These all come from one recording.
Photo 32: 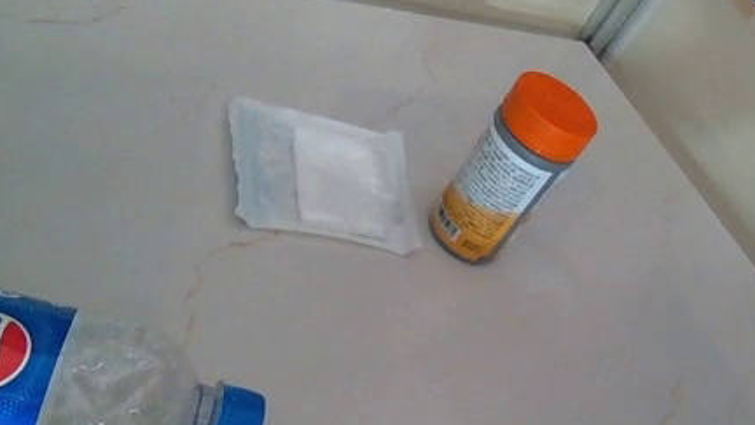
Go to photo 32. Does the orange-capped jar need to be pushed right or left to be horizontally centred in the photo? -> left
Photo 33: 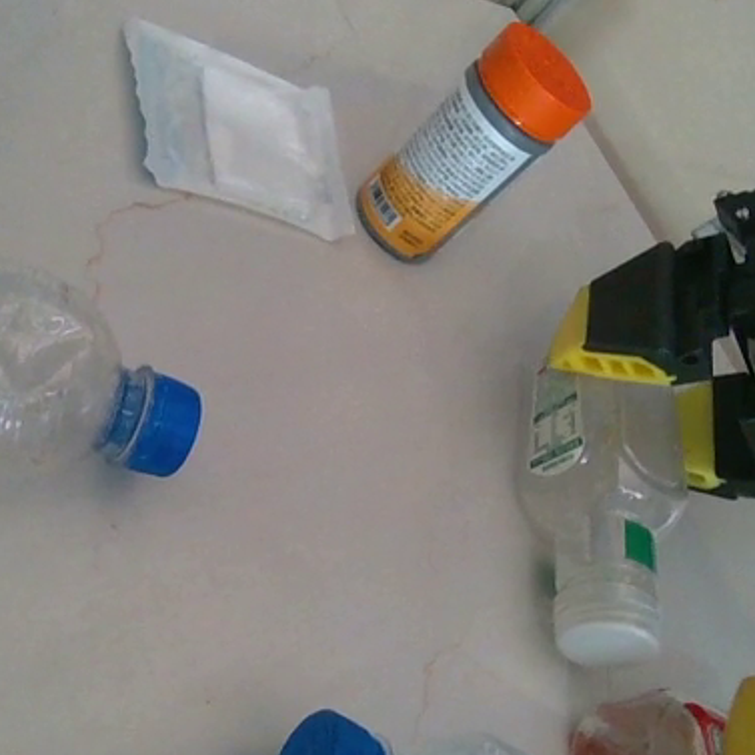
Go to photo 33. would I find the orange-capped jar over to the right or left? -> right
